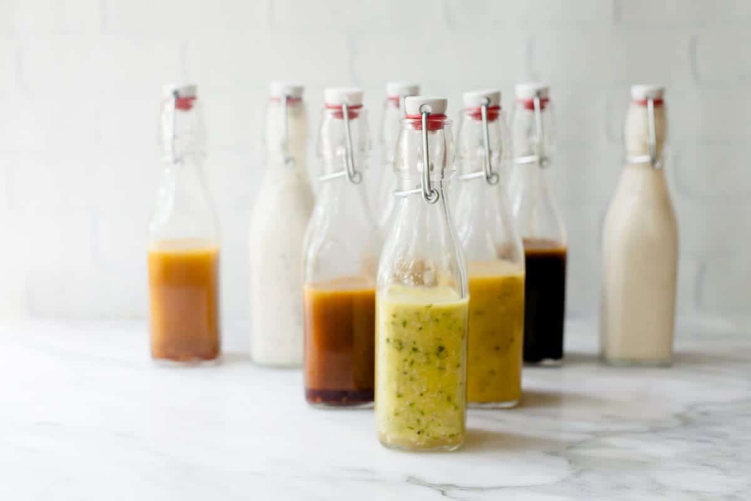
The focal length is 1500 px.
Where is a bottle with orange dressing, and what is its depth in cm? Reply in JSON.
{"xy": [341, 263], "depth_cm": 93.1}
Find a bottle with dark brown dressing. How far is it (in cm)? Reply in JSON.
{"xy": [538, 225], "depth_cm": 102.8}
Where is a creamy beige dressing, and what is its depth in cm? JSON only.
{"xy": [641, 256], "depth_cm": 101.6}
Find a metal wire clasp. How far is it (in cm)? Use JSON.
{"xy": [427, 165], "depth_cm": 83.2}
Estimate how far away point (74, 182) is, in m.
1.17
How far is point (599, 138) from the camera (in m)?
1.16
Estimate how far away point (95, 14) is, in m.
1.14
